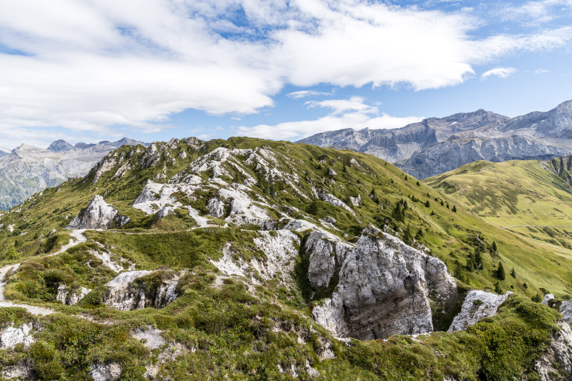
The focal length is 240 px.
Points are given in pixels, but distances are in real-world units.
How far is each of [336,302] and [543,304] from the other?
30.7m

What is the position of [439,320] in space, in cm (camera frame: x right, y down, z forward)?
(2766, 2370, 4239)

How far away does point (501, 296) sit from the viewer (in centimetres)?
3583

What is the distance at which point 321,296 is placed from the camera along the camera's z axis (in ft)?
173

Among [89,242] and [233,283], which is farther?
[89,242]

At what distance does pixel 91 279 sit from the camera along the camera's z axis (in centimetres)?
3457

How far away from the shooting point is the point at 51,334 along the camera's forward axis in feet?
59.8

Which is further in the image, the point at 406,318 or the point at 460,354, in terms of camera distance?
the point at 406,318

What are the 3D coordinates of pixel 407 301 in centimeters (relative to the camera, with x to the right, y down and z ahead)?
(2253, 2095, 4370)

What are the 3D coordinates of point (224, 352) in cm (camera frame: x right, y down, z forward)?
(-560, 1493, 2142)

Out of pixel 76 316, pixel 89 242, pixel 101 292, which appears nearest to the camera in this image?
pixel 76 316

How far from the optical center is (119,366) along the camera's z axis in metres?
17.2

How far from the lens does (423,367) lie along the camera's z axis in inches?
941

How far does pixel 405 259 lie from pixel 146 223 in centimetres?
6361

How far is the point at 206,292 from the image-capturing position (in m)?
28.7

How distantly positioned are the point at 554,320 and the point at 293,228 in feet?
181

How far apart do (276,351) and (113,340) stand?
45.8 feet

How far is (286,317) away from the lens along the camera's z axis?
2639cm

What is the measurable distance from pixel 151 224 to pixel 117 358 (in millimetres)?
49361

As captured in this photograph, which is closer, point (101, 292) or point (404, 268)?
point (101, 292)

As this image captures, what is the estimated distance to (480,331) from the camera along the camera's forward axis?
28.5 m

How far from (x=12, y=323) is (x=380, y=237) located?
52269mm

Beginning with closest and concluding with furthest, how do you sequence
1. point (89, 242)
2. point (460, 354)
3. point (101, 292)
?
point (460, 354) → point (101, 292) → point (89, 242)
